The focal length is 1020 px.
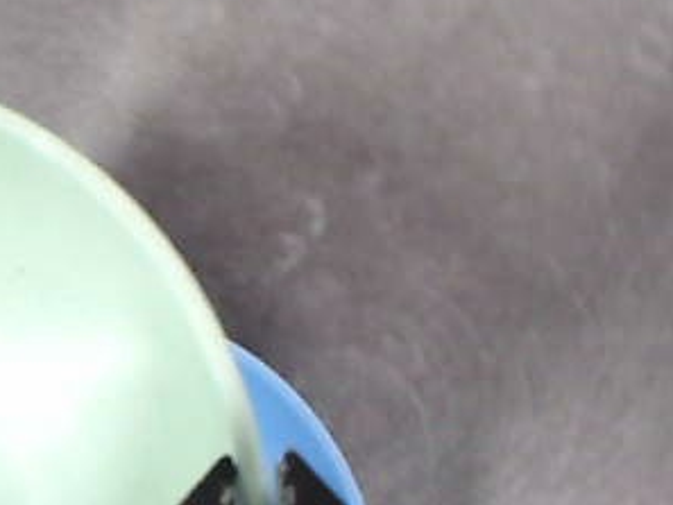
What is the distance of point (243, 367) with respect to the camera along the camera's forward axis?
234 mm

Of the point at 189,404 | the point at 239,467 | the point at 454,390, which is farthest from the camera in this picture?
the point at 454,390

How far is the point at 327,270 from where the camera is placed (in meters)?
0.289

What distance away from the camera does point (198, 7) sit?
0.297 metres

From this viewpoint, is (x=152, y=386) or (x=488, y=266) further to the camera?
(x=488, y=266)

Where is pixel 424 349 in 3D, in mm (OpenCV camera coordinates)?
(25, 27, 287)

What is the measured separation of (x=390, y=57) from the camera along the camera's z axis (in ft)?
0.981

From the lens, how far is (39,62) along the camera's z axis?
0.958ft

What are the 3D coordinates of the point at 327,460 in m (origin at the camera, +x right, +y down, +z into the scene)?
(-0.002, 0.047, 0.228)

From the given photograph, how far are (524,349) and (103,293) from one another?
16.3cm

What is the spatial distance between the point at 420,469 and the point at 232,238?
0.083 m

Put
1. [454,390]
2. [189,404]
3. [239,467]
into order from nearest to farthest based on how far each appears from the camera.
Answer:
[239,467] < [189,404] < [454,390]

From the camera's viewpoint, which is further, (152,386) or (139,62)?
(139,62)

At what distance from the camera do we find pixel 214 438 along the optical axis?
0.144 m

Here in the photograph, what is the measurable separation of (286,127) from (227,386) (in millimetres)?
179

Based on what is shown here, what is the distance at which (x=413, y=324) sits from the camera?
28.8 cm

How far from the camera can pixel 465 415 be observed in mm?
285

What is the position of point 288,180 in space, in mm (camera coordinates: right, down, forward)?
(-14, -21, 292)

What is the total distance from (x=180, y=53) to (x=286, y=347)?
91 millimetres

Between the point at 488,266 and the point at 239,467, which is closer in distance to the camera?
the point at 239,467

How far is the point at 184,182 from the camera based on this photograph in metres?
0.290

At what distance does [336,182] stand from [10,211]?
152 mm

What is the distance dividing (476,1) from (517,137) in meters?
0.042
